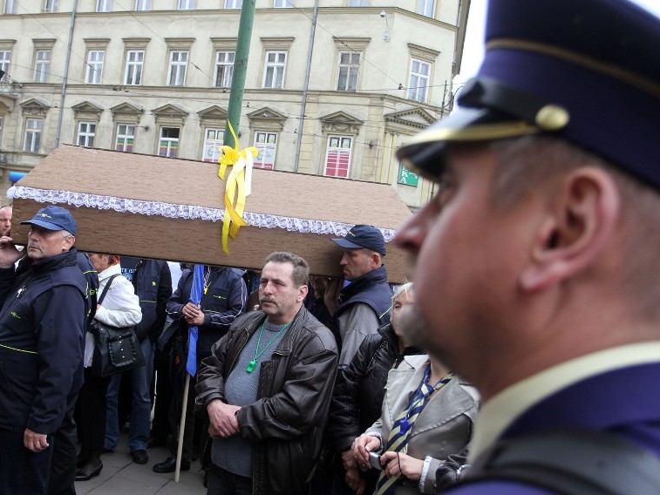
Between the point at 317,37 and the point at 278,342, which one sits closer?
the point at 278,342

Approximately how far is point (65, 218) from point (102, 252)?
0.34 metres

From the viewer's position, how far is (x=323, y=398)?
3.58m

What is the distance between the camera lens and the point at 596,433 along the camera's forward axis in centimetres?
63

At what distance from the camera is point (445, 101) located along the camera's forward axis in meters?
27.0

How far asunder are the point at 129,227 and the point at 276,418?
57.1 inches

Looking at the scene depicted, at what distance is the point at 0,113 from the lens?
32114 mm

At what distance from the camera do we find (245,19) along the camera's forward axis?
5.30 metres

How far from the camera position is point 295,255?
4.03 m

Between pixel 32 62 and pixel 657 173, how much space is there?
34.9 metres

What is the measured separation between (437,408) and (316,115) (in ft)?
81.1

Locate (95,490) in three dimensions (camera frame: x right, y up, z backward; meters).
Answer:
(-1.86, -1.92, -5.00)

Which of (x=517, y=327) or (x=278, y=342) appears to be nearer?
(x=517, y=327)

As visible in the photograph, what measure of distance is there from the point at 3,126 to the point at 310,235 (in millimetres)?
32945

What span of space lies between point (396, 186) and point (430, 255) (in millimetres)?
24764

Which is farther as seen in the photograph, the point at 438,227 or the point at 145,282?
the point at 145,282

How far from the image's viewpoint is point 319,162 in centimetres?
2665

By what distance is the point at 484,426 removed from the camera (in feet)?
2.58

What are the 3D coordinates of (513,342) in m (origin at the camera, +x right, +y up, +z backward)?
(0.21, -0.11, -0.74)

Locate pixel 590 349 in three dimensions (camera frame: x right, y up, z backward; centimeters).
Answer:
(28, -11, -69)

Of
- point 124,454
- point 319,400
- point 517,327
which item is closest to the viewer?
point 517,327

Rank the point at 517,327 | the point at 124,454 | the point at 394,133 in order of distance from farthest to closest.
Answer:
the point at 394,133, the point at 124,454, the point at 517,327

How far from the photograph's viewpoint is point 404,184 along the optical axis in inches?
1007
